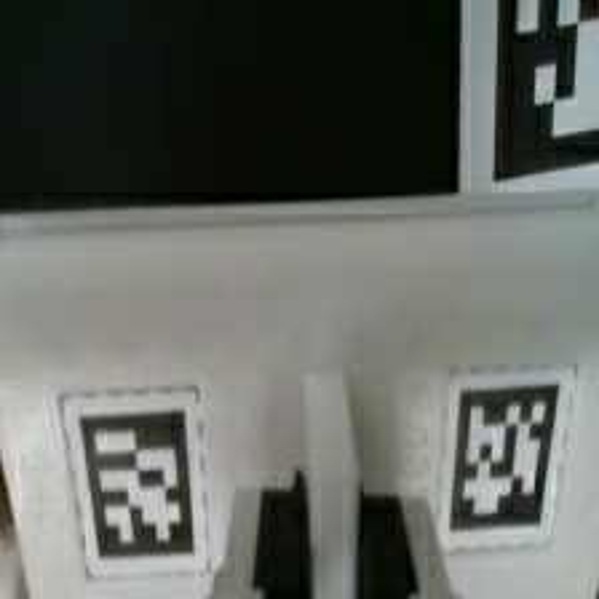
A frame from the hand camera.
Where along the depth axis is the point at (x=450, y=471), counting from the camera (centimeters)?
The depth is 8.6 cm.
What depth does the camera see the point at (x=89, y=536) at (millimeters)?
The depth is 85 mm.
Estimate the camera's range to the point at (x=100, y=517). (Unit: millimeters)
Roughly 84 mm.
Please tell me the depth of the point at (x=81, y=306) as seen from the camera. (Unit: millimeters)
It's roughly 76 mm from the lens.
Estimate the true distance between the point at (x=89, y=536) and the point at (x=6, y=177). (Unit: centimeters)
Somewhere around 7.4 cm.
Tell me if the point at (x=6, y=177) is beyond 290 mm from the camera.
No
